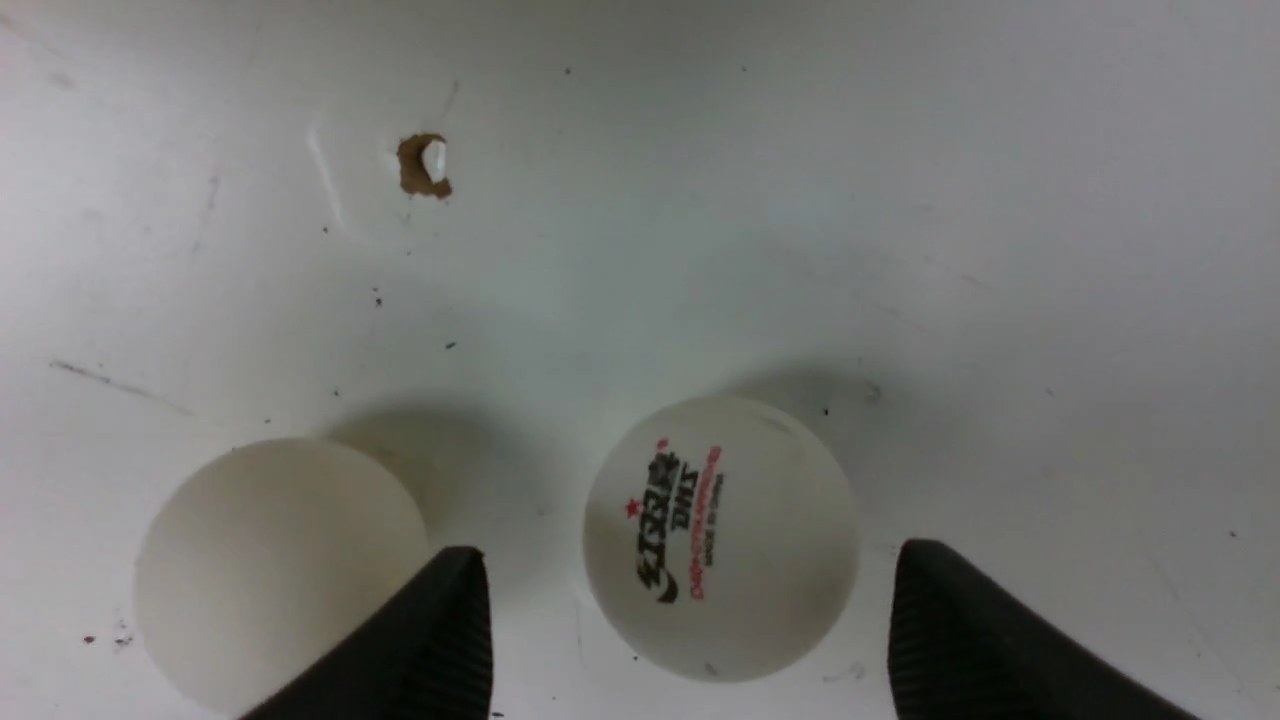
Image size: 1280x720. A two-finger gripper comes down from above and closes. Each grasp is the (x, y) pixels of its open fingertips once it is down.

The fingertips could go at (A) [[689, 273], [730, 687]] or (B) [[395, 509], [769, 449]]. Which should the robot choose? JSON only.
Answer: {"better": "A", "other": "finger_hits_object"}

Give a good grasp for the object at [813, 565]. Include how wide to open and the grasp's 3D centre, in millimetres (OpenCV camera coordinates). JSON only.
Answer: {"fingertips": [[524, 516], [901, 464]], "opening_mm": 60, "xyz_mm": [8, 18, 143]}

